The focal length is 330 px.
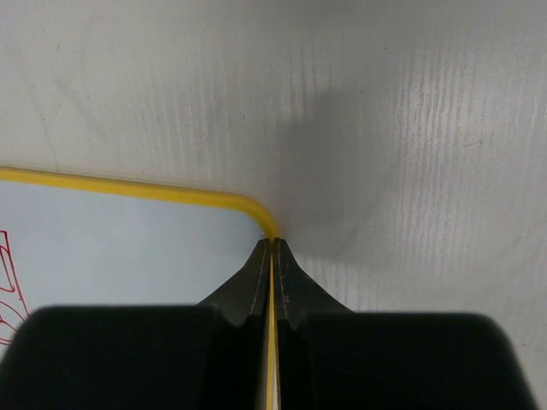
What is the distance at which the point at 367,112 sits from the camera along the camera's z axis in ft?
0.40

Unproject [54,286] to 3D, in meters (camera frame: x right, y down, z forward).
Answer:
(-0.133, 0.047, 0.200)

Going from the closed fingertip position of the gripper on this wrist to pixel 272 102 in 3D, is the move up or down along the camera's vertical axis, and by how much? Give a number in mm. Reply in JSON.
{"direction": "up", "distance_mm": 59}

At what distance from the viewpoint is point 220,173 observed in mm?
146

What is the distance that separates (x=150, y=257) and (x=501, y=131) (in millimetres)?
163

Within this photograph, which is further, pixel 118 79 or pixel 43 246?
pixel 43 246

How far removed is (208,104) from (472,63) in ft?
0.32

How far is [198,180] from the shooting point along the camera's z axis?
15.0cm

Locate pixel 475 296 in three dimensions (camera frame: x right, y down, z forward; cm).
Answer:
(8.6, 3.7, 14.1)

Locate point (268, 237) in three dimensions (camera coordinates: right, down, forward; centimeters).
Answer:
(-0.3, 1.3, 15.2)

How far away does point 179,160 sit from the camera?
148 millimetres

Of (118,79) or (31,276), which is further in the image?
(31,276)

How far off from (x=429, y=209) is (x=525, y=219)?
3.4 centimetres

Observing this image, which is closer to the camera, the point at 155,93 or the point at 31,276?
the point at 155,93

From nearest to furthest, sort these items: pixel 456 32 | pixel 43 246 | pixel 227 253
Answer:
pixel 456 32
pixel 227 253
pixel 43 246

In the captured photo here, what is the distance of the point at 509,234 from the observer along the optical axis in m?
0.13

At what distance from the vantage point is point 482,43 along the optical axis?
10.7cm

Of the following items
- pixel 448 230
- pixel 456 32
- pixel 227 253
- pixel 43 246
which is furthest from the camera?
pixel 43 246

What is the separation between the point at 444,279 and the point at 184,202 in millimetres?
120

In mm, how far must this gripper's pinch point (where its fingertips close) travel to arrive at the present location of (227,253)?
24

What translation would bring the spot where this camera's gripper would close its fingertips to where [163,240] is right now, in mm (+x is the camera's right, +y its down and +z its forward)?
(-54, -2, 18)

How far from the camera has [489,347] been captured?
31 millimetres

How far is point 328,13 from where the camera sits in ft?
0.38

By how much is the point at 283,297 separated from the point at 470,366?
0.188ft

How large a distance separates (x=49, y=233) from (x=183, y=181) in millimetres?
93

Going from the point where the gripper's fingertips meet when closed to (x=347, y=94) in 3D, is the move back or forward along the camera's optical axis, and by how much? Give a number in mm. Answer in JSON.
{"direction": "back", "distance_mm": 27}

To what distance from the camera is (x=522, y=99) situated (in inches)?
4.34
